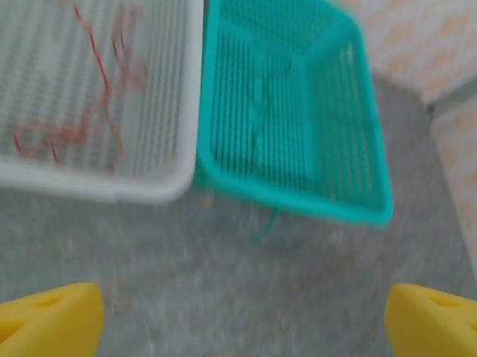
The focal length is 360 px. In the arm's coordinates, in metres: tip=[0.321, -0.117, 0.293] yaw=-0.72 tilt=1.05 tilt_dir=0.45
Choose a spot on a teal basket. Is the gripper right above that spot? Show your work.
Teal basket: pixel (318, 203)
Going straight down, the gripper lands at: (65, 335)
Error right in the image ~ 0.201 m
Error up in the image ~ 0.126 m
Image right, in the arm's axes = (cos(yaw), sin(yaw)) = (cos(-0.72), sin(-0.72)) = (0.752, -0.659)
Image up, in the arm's axes = (-sin(yaw), cos(yaw)) = (0.659, 0.752)
Move = error right * image right + error up * image up = 0.201 * (0.752, -0.659) + 0.126 * (0.659, 0.752) = (0.234, -0.038) m
New position = tip + move = (0.321, -0.117) + (0.234, -0.038) = (0.555, -0.155) m
Distance to move = sqrt(0.234**2 + (-0.038)**2) = 0.237 m
Lined up (within 0.02 m)? 0.237 >= 0.02, so no
